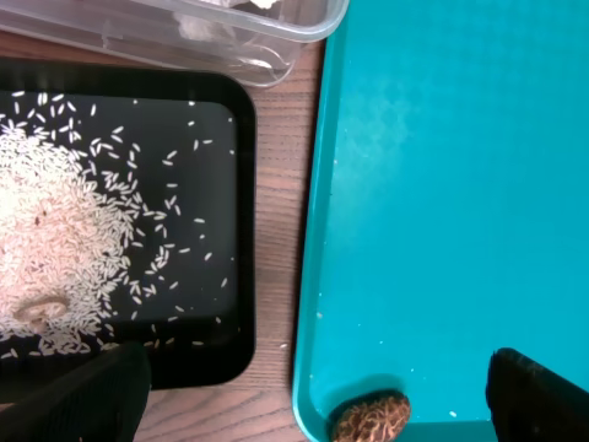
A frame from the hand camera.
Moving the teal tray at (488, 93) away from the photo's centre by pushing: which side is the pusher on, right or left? Left.
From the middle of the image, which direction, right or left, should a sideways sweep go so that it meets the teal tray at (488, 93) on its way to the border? Right.
